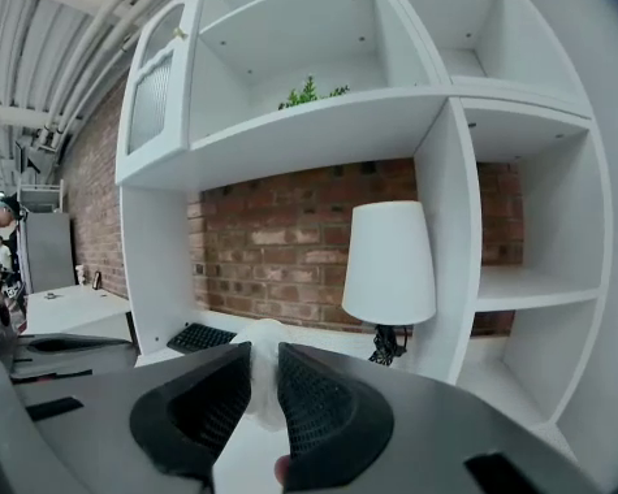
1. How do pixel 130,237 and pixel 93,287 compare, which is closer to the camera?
Out of pixel 130,237 and pixel 93,287, closest to the camera is pixel 130,237.
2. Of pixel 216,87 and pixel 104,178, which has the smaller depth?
In the comparison between pixel 216,87 and pixel 104,178, the closer to the camera is pixel 216,87.
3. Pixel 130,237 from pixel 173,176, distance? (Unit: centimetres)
The Euclidean distance from pixel 130,237 to pixel 173,176 measures 20.9 centimetres.
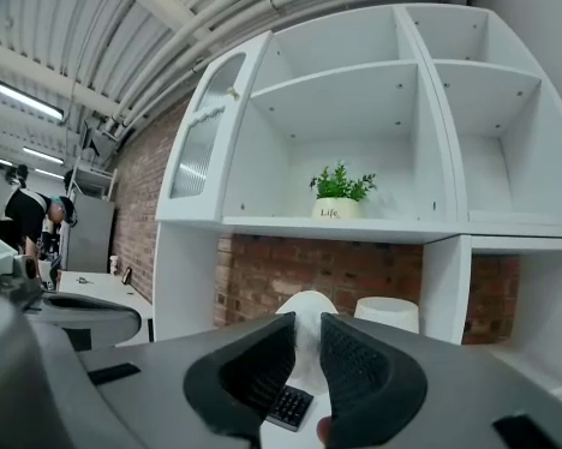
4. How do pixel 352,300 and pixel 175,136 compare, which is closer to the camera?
Out of pixel 352,300 and pixel 175,136, closest to the camera is pixel 352,300.
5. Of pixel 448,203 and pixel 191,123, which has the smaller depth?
In the comparison between pixel 448,203 and pixel 191,123, the closer to the camera is pixel 448,203.
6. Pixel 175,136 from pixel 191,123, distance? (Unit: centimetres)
The Euclidean distance from pixel 175,136 to pixel 191,123 measures 107.9 centimetres.
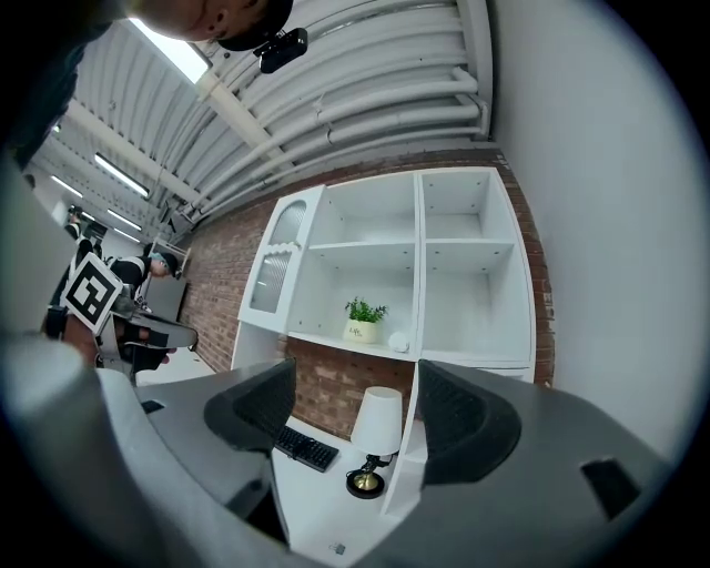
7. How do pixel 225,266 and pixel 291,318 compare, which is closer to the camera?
Out of pixel 225,266 and pixel 291,318, closest to the camera is pixel 291,318.
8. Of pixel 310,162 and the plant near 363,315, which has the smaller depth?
In the comparison between pixel 310,162 and the plant near 363,315, the closer to the camera is the plant near 363,315.
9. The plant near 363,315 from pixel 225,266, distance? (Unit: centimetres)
The Euclidean distance from the plant near 363,315 to pixel 225,266 measures 160.0 centimetres.
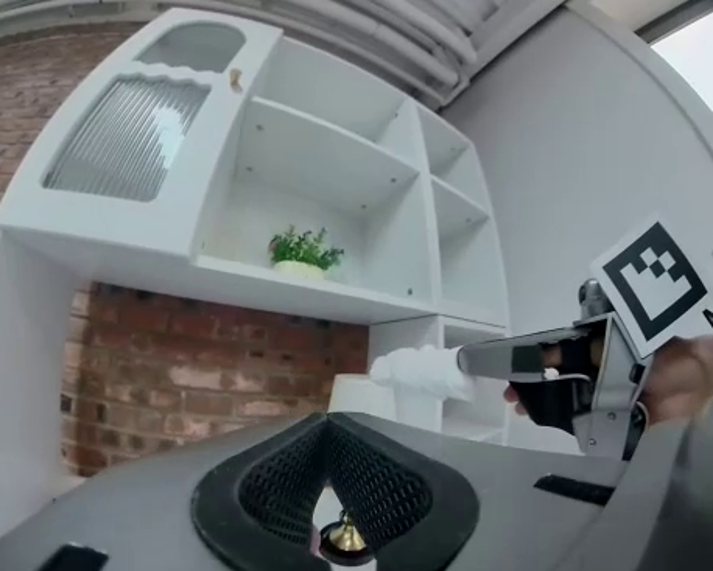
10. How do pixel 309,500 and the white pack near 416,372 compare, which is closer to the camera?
Out of pixel 309,500 and the white pack near 416,372, closest to the camera is pixel 309,500.
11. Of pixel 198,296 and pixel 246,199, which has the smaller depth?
In the comparison between pixel 198,296 and pixel 246,199, the closer to the camera is pixel 198,296.
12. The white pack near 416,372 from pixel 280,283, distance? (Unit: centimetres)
The Euclidean distance from the white pack near 416,372 to pixel 280,283 measures 19.2 centimetres.
